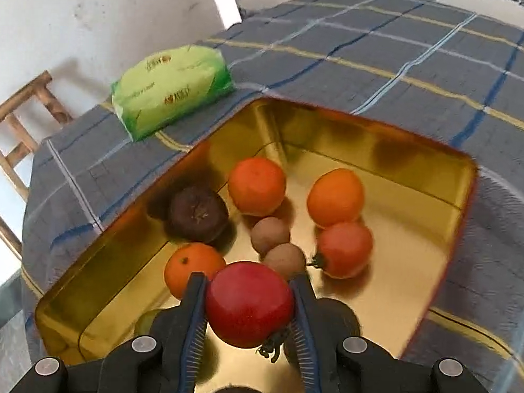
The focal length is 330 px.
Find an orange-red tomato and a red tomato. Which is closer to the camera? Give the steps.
Orange-red tomato: at (345, 250), depth ~ 16.9 cm
Red tomato: at (249, 303), depth ~ 10.2 cm
Comparison: 10.2 < 16.9
Closer to the camera: red tomato
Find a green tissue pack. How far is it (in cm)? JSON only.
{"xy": [172, 92], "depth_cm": 33.1}
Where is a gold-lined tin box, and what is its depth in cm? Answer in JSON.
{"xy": [447, 220], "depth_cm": 18.7}
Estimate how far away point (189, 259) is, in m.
0.186
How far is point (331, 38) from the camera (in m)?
0.419
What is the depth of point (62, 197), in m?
0.290
